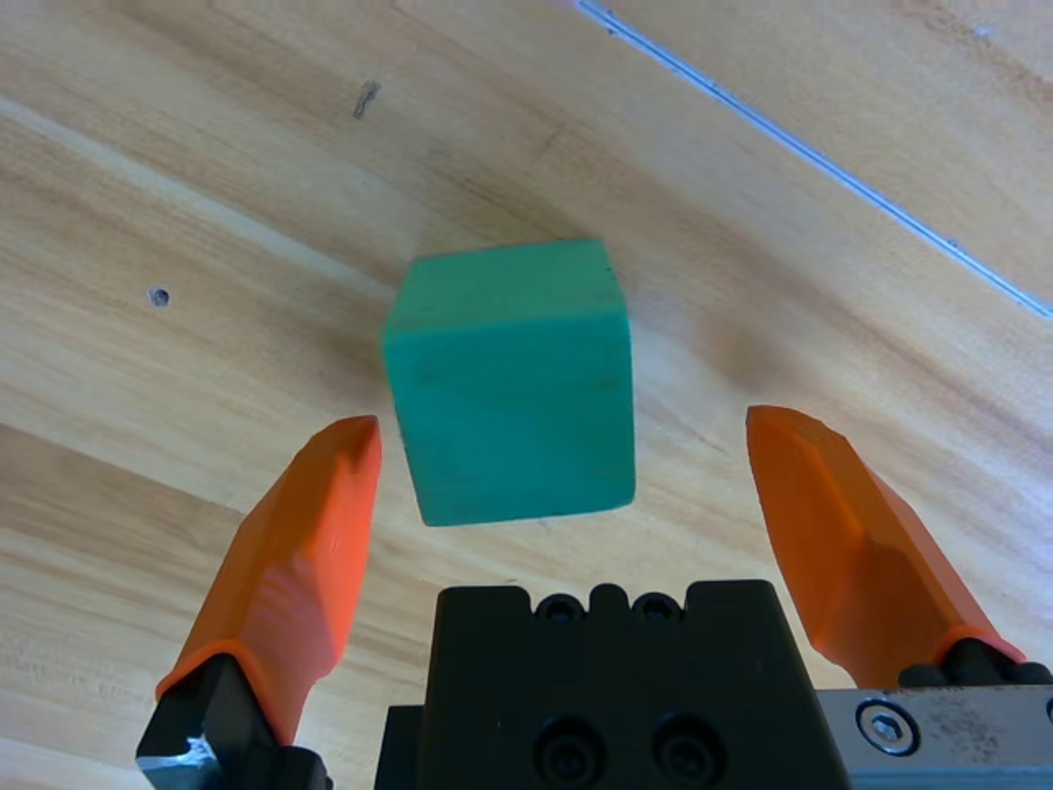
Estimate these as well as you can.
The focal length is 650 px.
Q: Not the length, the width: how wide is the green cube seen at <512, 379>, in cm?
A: approx. 3.9 centimetres
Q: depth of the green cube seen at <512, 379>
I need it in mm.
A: approx. 106 millimetres
